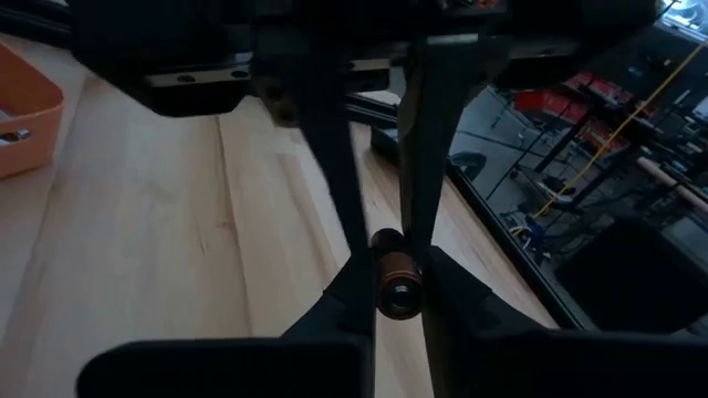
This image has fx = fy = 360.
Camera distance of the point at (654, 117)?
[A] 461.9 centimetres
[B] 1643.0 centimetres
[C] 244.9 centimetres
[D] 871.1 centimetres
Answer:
[C]
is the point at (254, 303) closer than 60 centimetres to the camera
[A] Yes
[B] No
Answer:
[A]
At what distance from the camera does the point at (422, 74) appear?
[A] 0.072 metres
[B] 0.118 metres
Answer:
[B]
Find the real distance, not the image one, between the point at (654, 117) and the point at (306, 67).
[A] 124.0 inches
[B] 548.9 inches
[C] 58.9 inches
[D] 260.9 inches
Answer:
[A]
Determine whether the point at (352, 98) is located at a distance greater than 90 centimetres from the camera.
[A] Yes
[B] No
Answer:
[B]
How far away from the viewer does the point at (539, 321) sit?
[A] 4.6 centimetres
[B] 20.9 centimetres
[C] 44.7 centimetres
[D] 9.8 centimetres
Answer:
[C]
